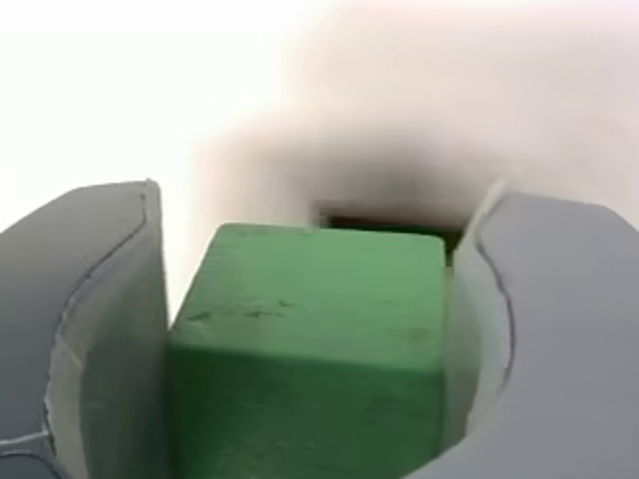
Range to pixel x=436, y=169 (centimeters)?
27.9 centimeters
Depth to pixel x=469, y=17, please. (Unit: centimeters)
25.8 centimeters
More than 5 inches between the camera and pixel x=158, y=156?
yes
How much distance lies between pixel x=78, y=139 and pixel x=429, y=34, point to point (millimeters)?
119 millimeters
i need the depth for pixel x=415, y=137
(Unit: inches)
10.8 inches
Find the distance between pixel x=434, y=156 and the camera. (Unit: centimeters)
27.7 centimeters
